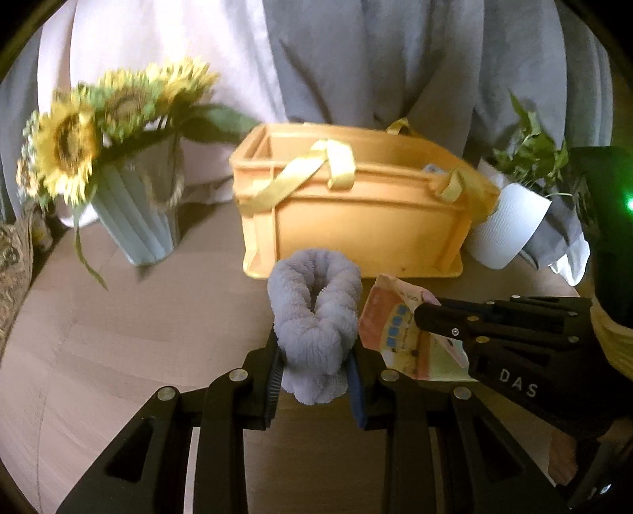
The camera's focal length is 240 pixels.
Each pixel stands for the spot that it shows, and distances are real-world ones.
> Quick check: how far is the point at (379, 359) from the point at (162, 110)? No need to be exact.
They're about 0.26 m apart.
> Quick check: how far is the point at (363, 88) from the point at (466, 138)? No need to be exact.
They're about 0.19 m apart.
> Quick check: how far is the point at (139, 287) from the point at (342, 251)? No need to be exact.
They're about 0.26 m apart.
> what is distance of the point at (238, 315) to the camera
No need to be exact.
Estimated at 0.24 m.
